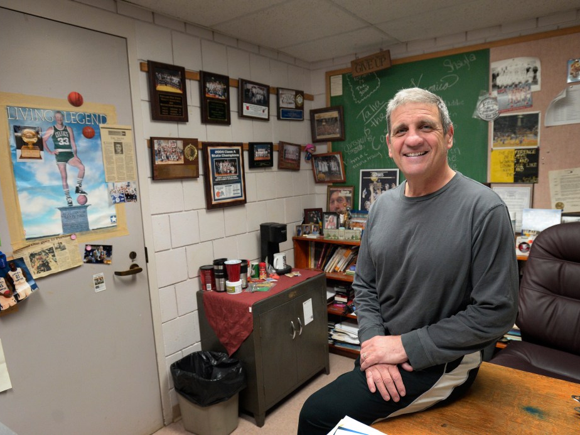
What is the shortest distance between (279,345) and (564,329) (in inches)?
65.1

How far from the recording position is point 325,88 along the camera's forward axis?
3600 mm

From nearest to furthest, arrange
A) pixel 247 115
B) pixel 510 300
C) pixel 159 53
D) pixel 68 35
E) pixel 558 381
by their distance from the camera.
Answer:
pixel 510 300 < pixel 558 381 < pixel 68 35 < pixel 159 53 < pixel 247 115

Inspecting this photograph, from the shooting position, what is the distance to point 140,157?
7.51 feet

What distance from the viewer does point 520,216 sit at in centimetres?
277

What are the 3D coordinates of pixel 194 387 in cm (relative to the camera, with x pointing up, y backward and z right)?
(-101, -224, -56)

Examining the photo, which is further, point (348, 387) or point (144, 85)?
point (144, 85)

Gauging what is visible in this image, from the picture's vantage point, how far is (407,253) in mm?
1288

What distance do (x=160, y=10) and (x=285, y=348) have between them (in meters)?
2.29

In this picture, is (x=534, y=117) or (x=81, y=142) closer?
(x=81, y=142)

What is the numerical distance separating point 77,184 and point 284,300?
142 cm

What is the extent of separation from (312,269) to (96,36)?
7.12ft

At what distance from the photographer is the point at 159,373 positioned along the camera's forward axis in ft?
8.02

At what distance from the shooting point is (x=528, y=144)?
2718mm

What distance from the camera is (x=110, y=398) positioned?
219 centimetres

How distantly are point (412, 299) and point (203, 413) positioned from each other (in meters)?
1.61

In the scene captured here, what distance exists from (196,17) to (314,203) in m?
1.97

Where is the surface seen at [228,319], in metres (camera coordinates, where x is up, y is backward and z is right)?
(-0.66, -2.43, -0.40)

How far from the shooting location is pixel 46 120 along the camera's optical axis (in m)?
1.89

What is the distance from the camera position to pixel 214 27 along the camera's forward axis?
2612 millimetres

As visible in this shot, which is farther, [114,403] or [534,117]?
[534,117]

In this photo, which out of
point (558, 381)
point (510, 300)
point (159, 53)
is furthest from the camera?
point (159, 53)

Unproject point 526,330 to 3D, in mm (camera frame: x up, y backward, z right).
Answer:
(-655, -2188, 1373)
